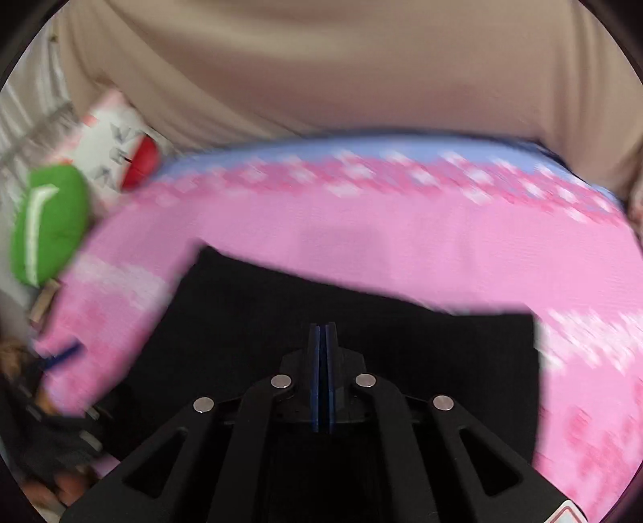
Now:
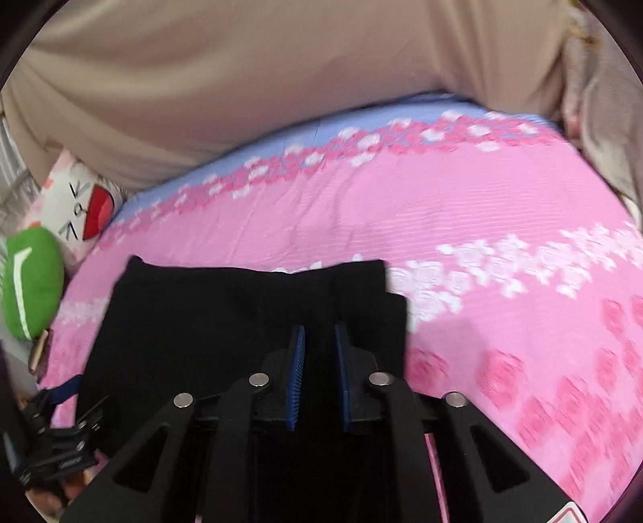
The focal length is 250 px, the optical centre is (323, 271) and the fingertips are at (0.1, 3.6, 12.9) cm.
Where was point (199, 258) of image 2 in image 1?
[295, 255]
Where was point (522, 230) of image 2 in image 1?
[598, 307]
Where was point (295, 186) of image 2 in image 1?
[409, 203]
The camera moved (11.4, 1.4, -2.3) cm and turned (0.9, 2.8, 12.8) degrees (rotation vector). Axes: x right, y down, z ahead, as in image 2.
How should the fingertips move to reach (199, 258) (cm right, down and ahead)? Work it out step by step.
Match in image 1: (295, 255)
Lens distortion: too large to triangulate
Depth ≈ 28.1 cm
Right of the camera ≈ -15.3 cm
Down from the camera ≈ -1.6 cm
Offset = (right, down, depth) - fingertips = (-15.3, -1.6, 28.1) - (0.1, 3.6, 12.9) = (-15.4, -5.2, 15.2) cm
Between the fingers? no
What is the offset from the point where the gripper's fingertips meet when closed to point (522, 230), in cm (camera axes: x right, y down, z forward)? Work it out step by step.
Match in image 1: (598, 307)
Lens distortion: too large to triangulate
Depth ≈ 17.4 cm
Right of the camera ≈ 18.5 cm
Down from the camera ≈ -3.8 cm
Offset = (right, down, depth) - fingertips = (18.5, -3.8, 17.4) - (0.1, 3.6, 12.9) = (18.4, -7.4, 4.5) cm
Between the fingers? no
